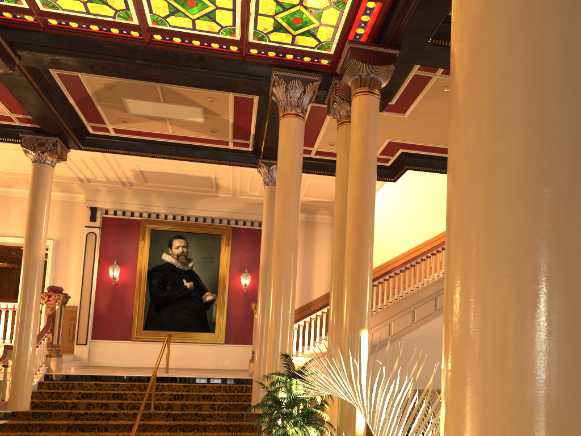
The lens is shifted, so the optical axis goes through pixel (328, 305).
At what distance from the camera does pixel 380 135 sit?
923 centimetres

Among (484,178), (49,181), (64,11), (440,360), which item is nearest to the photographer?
(484,178)

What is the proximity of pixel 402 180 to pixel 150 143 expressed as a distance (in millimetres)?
8565

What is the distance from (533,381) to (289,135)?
20.7 ft

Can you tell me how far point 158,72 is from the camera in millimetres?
6774

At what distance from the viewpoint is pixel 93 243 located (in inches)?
537

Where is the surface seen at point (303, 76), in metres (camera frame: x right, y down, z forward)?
(-0.39, -3.08, 6.64)

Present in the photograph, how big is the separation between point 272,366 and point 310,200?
822 cm

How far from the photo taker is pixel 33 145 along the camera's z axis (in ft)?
29.2

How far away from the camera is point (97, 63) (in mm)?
6602

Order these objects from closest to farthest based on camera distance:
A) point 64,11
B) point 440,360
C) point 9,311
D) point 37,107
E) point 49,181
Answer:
point 64,11
point 37,107
point 49,181
point 9,311
point 440,360

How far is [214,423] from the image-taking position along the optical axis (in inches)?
355

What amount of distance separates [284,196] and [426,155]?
4519mm

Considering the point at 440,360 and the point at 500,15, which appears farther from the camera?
the point at 440,360

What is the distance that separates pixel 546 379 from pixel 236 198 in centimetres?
1365

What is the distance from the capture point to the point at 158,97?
26.5 feet

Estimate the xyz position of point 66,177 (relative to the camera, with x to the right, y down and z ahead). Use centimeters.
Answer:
(-672, -326, 1253)

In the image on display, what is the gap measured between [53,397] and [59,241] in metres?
6.23

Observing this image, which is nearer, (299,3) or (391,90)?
(299,3)

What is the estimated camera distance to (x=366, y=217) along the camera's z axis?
5.94 meters

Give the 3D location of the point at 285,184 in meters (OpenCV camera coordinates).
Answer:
(-0.61, -1.63, 6.63)

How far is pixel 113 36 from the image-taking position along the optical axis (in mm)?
6437
